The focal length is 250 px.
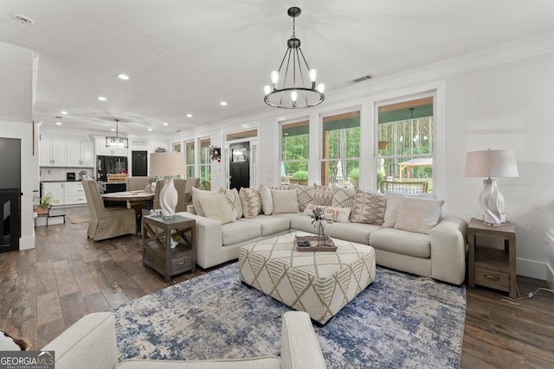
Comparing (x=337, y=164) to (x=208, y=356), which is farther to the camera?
(x=337, y=164)

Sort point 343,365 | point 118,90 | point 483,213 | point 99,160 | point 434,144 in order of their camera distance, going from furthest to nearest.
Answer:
point 99,160 → point 118,90 → point 434,144 → point 483,213 → point 343,365

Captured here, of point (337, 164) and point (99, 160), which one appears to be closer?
point (337, 164)

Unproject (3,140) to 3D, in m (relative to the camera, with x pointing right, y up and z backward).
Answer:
(-3.87, 0.63, -3.48)

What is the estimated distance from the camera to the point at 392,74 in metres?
3.75

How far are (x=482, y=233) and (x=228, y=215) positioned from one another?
9.64 feet

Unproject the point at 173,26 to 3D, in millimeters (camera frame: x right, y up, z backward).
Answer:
(-1059, 1622, -2518)

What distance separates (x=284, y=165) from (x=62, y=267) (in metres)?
4.02

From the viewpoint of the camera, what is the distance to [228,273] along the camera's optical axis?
2.83 metres

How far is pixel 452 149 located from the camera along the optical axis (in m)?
3.32

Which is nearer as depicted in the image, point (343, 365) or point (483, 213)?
point (343, 365)

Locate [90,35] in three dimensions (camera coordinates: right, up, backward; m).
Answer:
(-2.02, 1.61, -2.66)

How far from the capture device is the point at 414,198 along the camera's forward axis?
125 inches

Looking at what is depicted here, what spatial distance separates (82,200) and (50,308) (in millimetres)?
7798

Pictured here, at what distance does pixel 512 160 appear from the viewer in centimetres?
252

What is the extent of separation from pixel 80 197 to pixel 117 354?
935cm

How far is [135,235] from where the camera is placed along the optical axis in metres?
4.59

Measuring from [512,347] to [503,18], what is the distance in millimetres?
2883

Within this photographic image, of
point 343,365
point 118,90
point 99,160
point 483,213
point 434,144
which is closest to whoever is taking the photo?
point 343,365

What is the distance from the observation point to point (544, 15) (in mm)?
2361

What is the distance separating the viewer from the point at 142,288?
2498 millimetres

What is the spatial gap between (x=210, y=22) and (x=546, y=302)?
414 centimetres

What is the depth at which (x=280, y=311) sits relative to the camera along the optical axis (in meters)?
2.06
